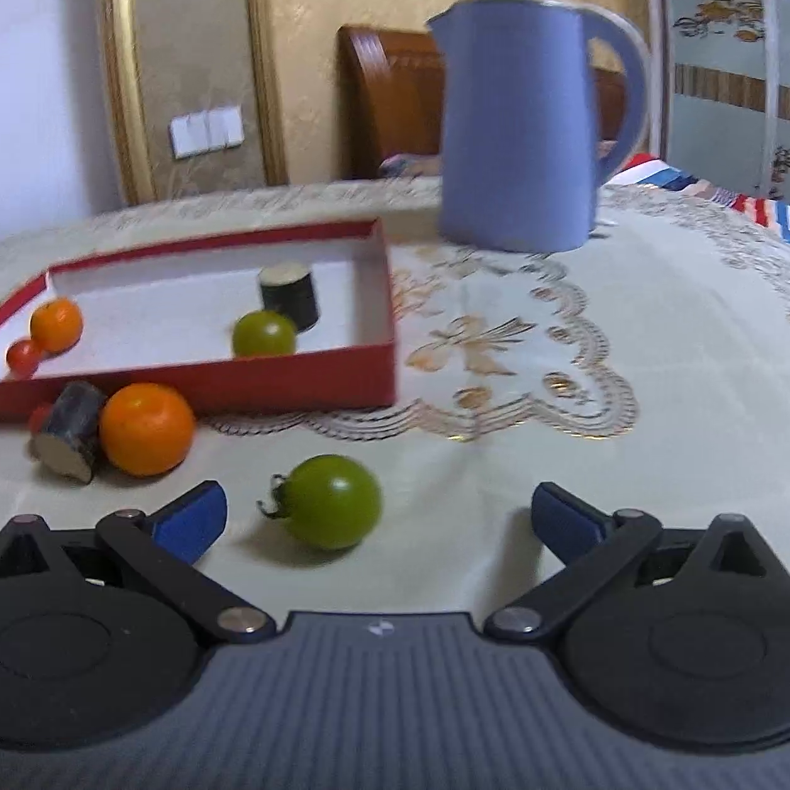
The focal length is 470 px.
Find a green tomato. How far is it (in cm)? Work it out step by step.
Pixel: (331, 499)
Opposite edges: (304, 542), (346, 457)
Apparent span = √((346 - 304)² + (542 - 457)²) = 95 px
Real span ≈ 3.1 cm
Depth = focal length × real span / apparent span = 470 × 3.1 / 95 = 15.3 cm
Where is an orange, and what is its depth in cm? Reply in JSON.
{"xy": [146, 424], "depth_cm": 17.6}
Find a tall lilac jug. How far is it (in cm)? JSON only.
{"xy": [523, 172], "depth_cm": 35.4}
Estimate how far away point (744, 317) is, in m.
0.274
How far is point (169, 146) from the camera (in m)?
0.898
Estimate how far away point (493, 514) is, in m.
0.161
